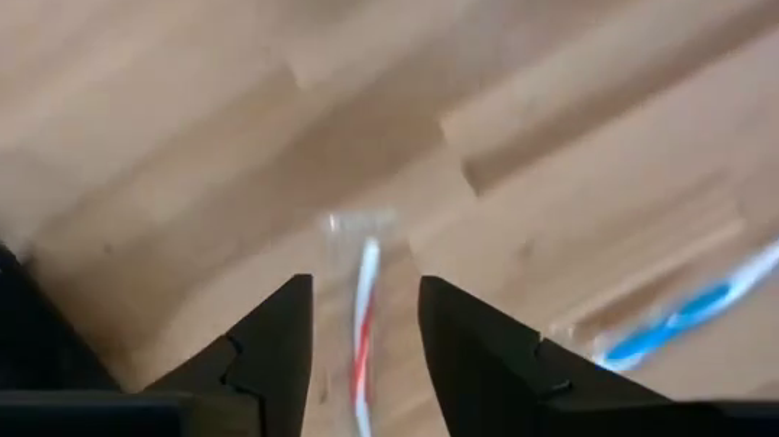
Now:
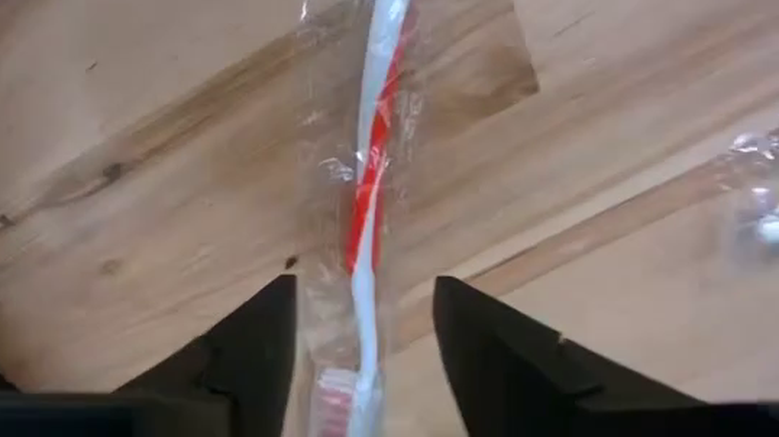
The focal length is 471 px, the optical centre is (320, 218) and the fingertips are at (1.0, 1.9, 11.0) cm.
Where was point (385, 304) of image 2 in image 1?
[376, 423]
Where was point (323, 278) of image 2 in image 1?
[340, 405]
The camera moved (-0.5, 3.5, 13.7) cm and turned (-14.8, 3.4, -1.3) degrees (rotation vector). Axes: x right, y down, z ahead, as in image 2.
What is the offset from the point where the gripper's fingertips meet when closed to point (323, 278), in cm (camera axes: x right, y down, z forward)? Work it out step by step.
Same point in image 1: (340, 405)
Lens distortion: too large to triangulate
Depth by eye ≈ 14.2 cm
Right of the camera = (x − centre x) × depth ÷ focal length = (323 − 320) × 14.2 ÷ 471 = 0.1 cm
Down from the camera = (y − centre y) × depth ÷ focal length = (278 − 218) × 14.2 ÷ 471 = 1.8 cm
From the fingertips = (right, down, depth) − fingertips = (0.1, 1.8, 14.2) − (1.0, 1.9, 11.0) = (-0.9, -0.1, 3.2) cm
Between the fingers? no
